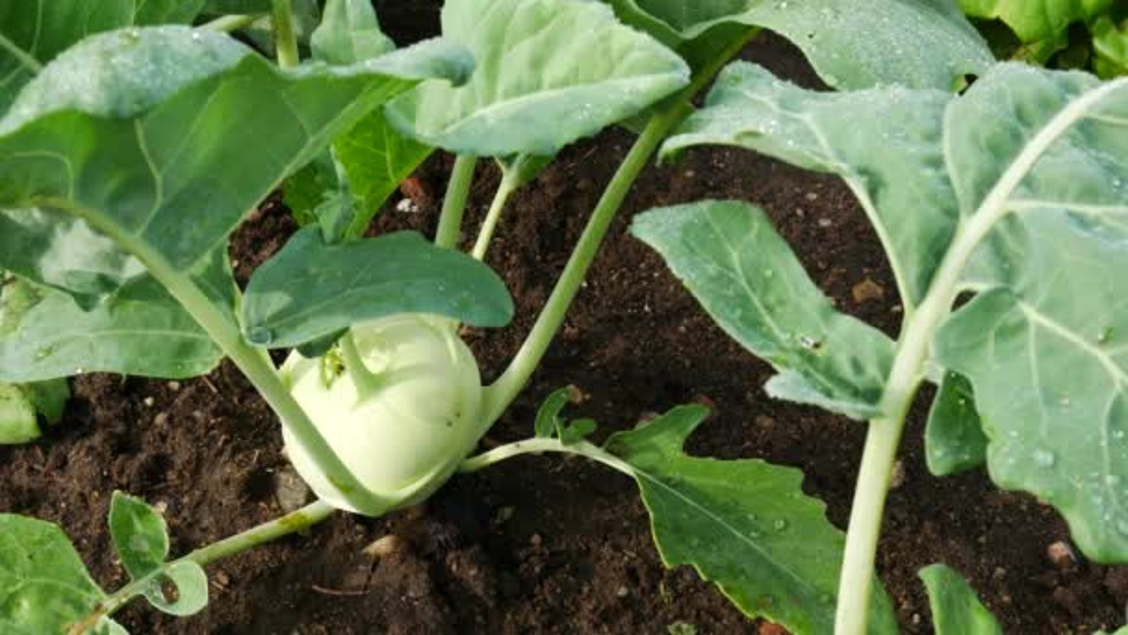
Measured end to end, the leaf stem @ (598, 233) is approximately 17.2cm.
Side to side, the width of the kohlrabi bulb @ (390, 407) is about 7.5cm.
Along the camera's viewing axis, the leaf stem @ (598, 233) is 67.8cm out.
